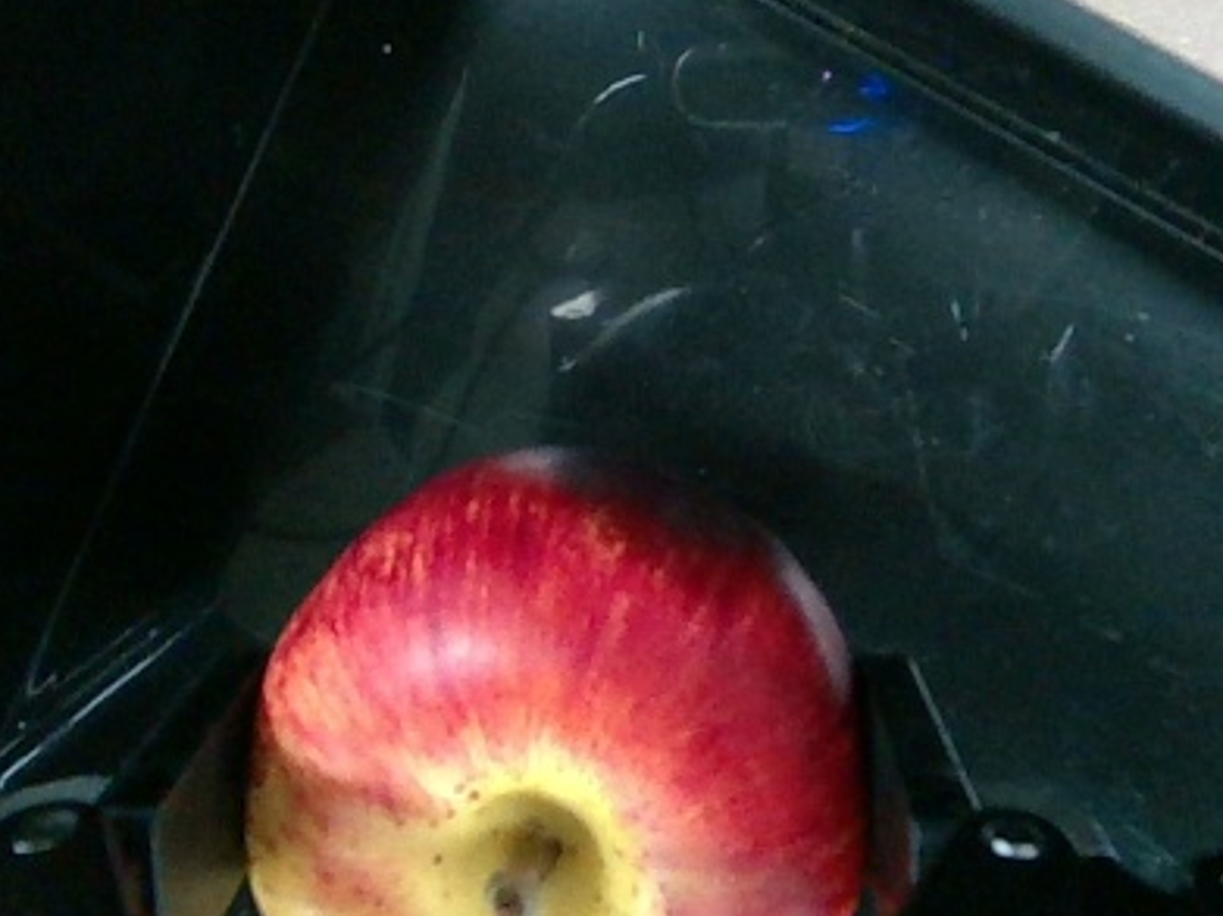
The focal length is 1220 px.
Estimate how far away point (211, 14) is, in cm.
17.9
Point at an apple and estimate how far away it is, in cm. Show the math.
Position in the image: (561, 754)
Endpoints: (258, 734), (858, 734)
Span in pixels = 858 - 258 = 600 px
Real span ~ 6.7 cm
Depth = focal length * real span / span in pixels = 1220 * 6.7 / 600 = 13.6 cm
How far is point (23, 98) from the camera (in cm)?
15.2
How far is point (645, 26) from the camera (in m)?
0.194
